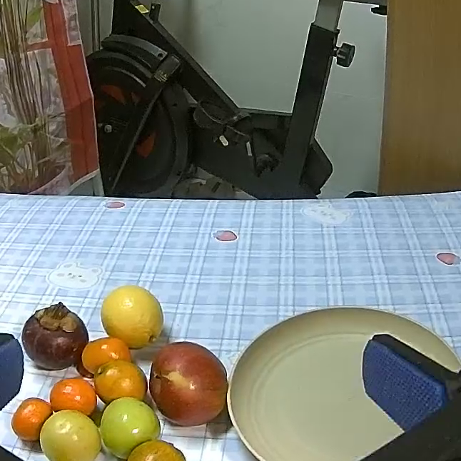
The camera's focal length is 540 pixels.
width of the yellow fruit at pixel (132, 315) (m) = 0.060
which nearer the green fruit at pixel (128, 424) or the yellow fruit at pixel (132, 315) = green fruit
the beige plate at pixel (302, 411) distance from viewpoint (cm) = 40.9
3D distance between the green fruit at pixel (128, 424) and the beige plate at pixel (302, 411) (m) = 0.143
